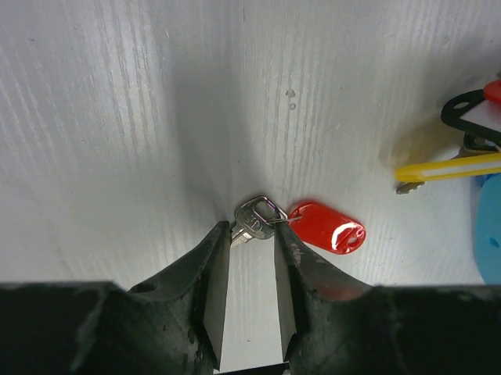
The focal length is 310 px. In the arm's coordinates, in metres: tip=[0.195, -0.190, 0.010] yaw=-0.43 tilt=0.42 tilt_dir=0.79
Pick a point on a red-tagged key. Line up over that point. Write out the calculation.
Red-tagged key: pixel (322, 226)
Spot straight below the gripper: (250, 225)
Error right in the image ≈ 0.037 m
Error up in the image ≈ -0.004 m
Image right, in the arm's axes = (cos(yaw), sin(yaw)) = (cos(-0.43), sin(-0.43)) = (0.909, -0.417)
Image up, in the arm's axes = (-sin(yaw), cos(yaw)) = (0.417, 0.909)
Move = error right · image right + error up · image up = 0.037 · (0.909, -0.417) + (-0.004) · (0.417, 0.909) = (0.032, -0.019) m
Goal = tip + move = (0.195, -0.190) + (0.032, -0.019) = (0.227, -0.209) m
Length of the move = √(0.032² + (-0.019)²) = 0.037 m
Lined up already (within 0.02 m)? 0.037 ≥ 0.02, so no
